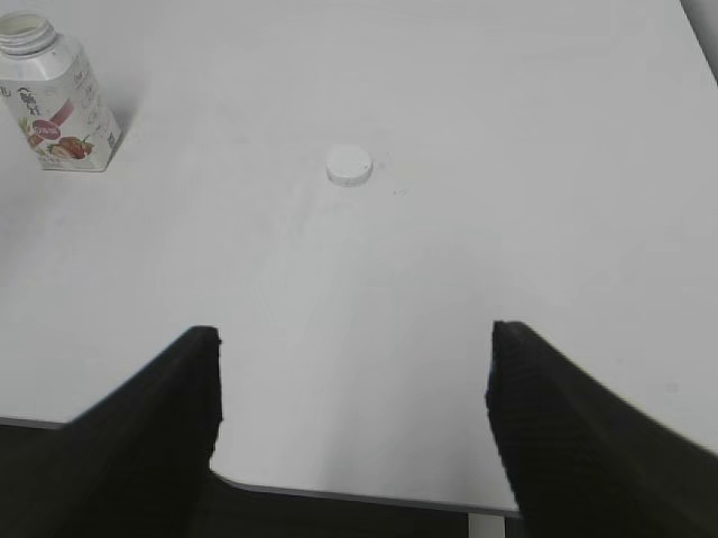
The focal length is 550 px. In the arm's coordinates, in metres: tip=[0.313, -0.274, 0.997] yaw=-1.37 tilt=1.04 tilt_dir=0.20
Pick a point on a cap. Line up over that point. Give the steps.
Cap: pixel (349, 167)
Where the gripper would land: (349, 530)
Offset right in the image ≈ 0.003 m
Offset up in the image ≈ 0.268 m
Image right, in the arm's axes = (cos(yaw), sin(yaw)) = (cos(-1.37), sin(-1.37)) = (0.199, -0.980)
Image up, in the arm's axes = (-sin(yaw), cos(yaw)) = (0.980, 0.199)
Move = offset right × image right + offset up × image up = 0.003 × (0.199, -0.980) + 0.268 × (0.980, 0.199) = (0.263, 0.050) m
Goal = tip + move = (0.313, -0.274) + (0.263, 0.050) = (0.576, -0.224) m
Distance to move = √(0.263² + 0.050²) = 0.268 m
Lined up to begin with (within 0.02 m)? 0.268 ≥ 0.02, so no
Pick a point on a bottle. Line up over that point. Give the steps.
Bottle: pixel (56, 94)
Where the gripper would land: (349, 530)
Offset right in the image ≈ -0.210 m
Offset up in the image ≈ 0.281 m
Image right, in the arm's axes = (cos(yaw), sin(yaw)) = (cos(-1.37), sin(-1.37)) = (0.199, -0.980)
Image up, in the arm's axes = (-sin(yaw), cos(yaw)) = (0.980, 0.199)
Move = offset right × image right + offset up × image up = -0.210 × (0.199, -0.980) + 0.281 × (0.980, 0.199) = (0.234, 0.262) m
Goal = tip + move = (0.313, -0.274) + (0.234, 0.262) = (0.547, -0.012) m
Distance to move = √(0.234² + 0.262²) = 0.351 m
Lined up to begin with (within 0.02 m)? 0.351 ≥ 0.02, so no
